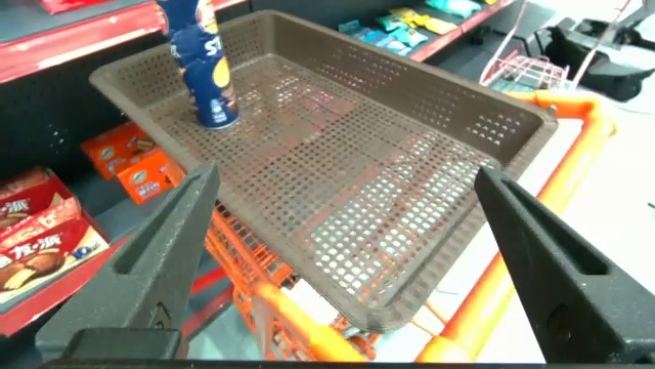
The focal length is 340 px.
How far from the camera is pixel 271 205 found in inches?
15.76

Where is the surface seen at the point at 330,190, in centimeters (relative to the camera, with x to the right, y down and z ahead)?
(0.8, 0.7, 41.7)

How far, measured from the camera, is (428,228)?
380 mm

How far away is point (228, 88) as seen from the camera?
1.518ft

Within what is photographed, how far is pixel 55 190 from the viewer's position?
24.70 inches

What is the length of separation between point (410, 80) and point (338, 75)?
0.137m

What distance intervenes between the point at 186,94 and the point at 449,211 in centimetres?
44.1

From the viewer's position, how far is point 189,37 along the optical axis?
0.388m

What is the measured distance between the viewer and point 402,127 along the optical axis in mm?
496

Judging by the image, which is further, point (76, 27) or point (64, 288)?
point (64, 288)

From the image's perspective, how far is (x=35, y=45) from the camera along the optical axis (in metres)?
0.414

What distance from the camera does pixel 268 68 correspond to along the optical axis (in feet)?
1.983

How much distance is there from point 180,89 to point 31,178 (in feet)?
1.159

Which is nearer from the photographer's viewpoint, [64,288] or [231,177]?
[231,177]

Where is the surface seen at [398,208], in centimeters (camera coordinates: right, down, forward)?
(8.9, 2.8, 39.8)

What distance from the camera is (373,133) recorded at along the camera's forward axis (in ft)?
1.602

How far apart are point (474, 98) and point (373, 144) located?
5.65 inches

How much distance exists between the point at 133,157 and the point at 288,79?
1.306 ft

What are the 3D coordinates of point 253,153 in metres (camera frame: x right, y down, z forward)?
(-0.097, -0.043, 0.460)

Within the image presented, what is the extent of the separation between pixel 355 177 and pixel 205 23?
25.8 cm
